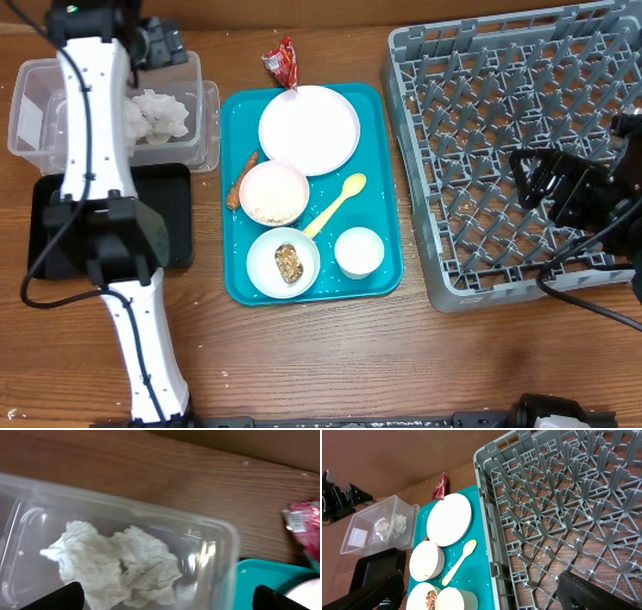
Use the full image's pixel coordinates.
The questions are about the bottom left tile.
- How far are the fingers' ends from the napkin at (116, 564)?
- 0.147 m
